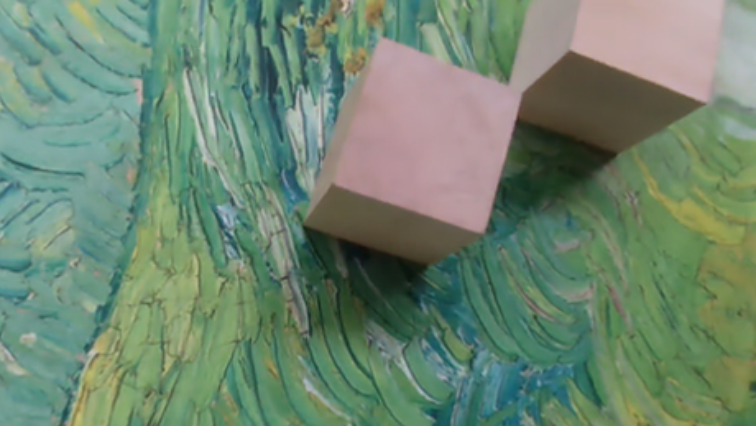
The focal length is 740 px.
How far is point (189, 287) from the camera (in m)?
0.30
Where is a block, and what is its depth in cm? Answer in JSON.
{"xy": [405, 191], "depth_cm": 26.0}
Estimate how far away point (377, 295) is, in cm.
31.4
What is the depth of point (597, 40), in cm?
28.5
